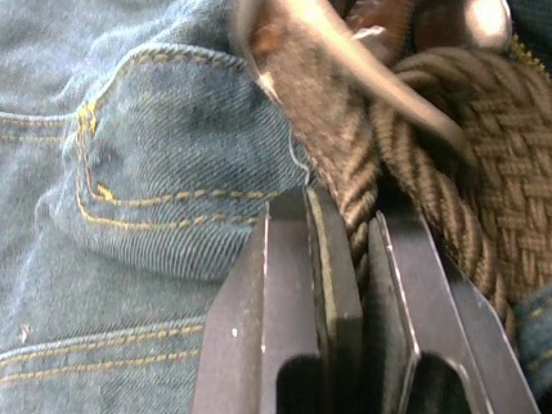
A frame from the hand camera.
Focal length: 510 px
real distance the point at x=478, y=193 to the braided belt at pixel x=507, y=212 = 0.5 cm
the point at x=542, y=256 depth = 7.1 cm
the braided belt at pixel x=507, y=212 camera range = 7.3 cm
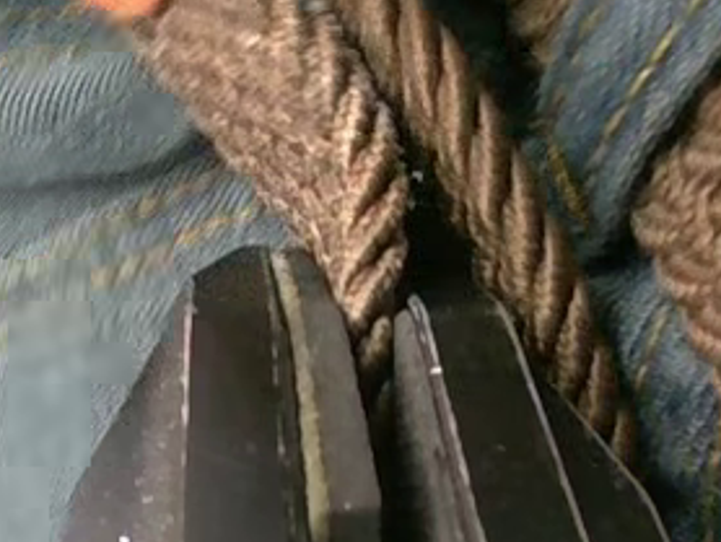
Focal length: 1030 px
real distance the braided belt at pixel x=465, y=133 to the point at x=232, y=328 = 2.4 cm
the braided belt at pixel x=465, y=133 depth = 8.0 cm
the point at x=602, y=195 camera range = 8.4 cm
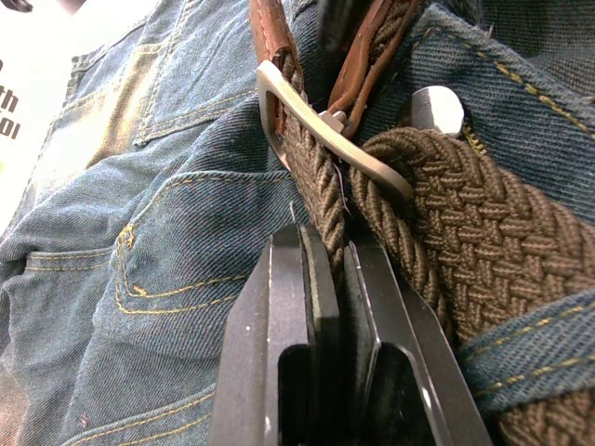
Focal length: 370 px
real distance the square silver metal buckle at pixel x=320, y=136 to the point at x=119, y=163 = 15.3 cm
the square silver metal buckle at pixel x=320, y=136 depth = 7.7 cm
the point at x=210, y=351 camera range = 9.1 cm
